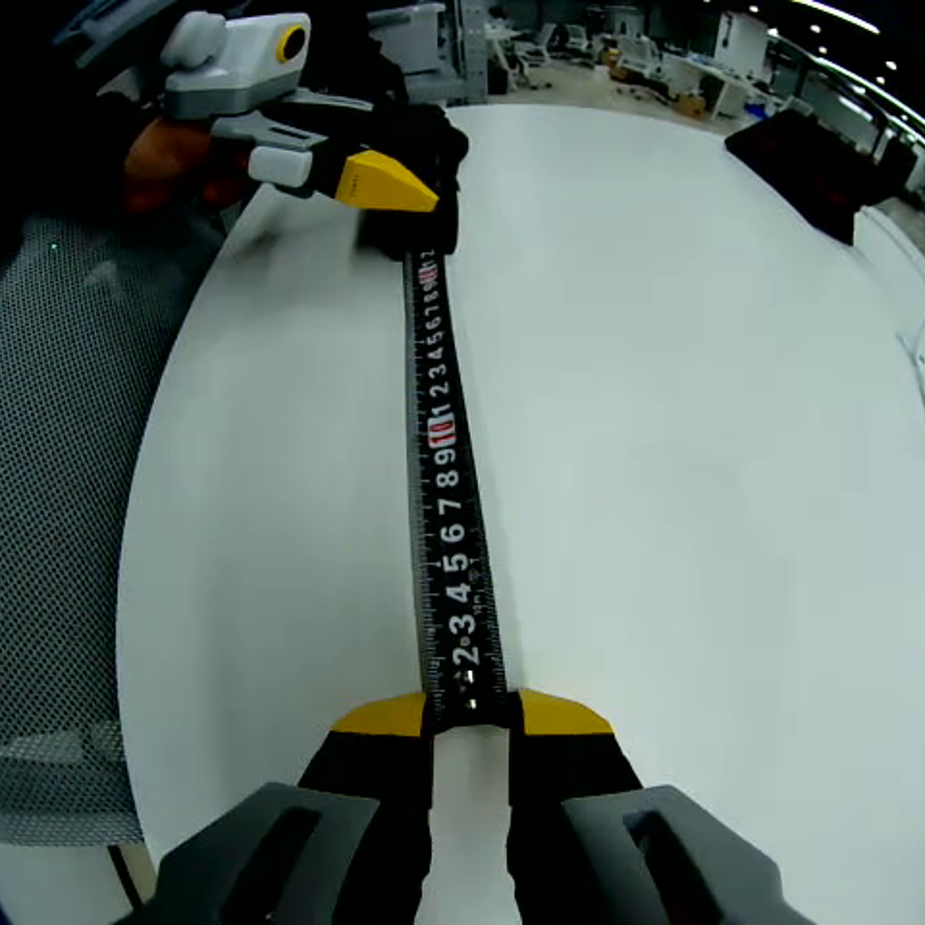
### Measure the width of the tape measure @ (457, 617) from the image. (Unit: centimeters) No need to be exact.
2 centimeters

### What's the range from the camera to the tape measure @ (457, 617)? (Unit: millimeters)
115 millimeters

